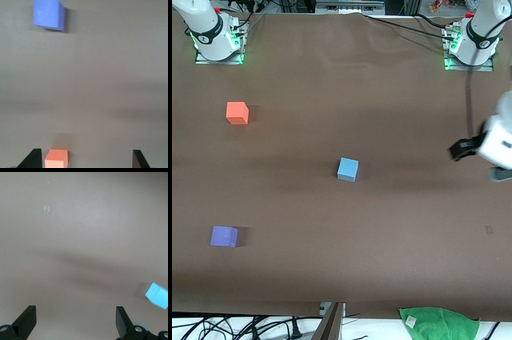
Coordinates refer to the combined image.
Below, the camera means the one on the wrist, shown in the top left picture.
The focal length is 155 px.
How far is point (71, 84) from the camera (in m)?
0.475
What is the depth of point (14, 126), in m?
0.516
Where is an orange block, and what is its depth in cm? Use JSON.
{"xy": [56, 162], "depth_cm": 48.8}
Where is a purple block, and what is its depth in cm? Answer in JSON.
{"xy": [49, 13], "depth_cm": 36.5}
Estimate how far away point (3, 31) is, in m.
0.433
